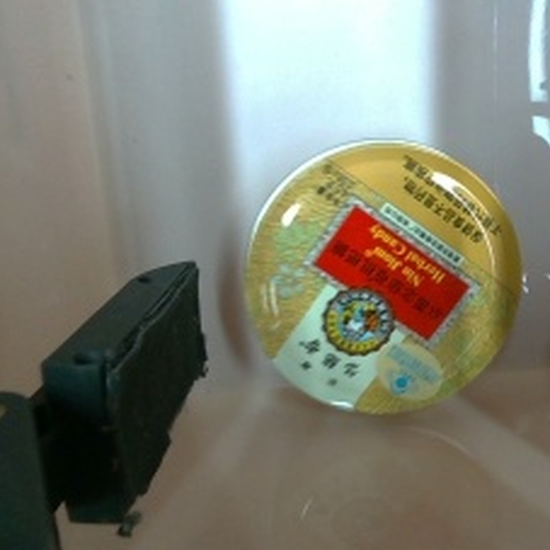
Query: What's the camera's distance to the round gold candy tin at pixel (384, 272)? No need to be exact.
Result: 5 in
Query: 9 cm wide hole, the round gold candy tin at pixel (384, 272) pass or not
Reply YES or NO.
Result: YES
